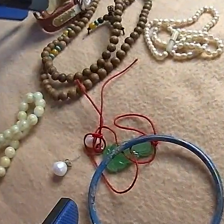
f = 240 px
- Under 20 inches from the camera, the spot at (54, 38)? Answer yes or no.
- Yes
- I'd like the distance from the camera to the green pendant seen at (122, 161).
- Approx. 5.3 inches
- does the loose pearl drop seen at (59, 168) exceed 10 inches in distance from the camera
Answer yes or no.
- No
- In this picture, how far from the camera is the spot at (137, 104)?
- Approx. 6.0 inches
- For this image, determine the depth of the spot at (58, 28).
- Approx. 8.5 inches
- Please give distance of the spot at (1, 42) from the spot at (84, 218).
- Approx. 8.6 inches
